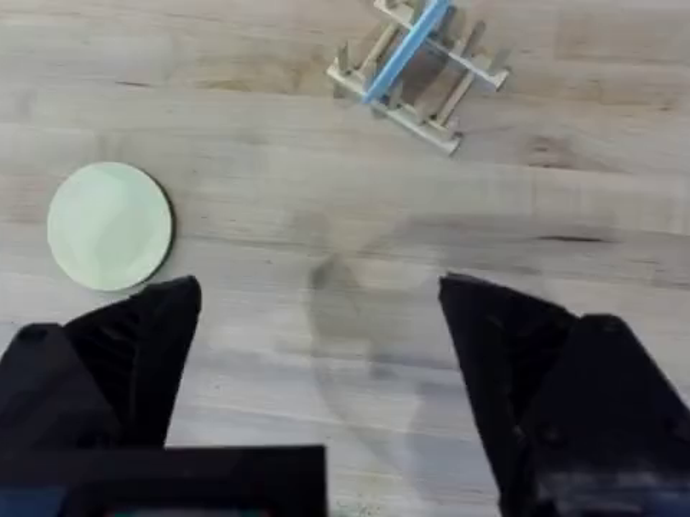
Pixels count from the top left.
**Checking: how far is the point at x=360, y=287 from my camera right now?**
Roughly 45.7 centimetres

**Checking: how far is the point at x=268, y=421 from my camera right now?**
Roughly 46.1 centimetres

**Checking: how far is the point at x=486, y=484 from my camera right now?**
Roughly 45.5 centimetres

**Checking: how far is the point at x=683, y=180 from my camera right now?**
Roughly 44.7 centimetres

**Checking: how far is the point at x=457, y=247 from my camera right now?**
Roughly 45.4 centimetres

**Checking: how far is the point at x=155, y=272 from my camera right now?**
Roughly 46.3 centimetres

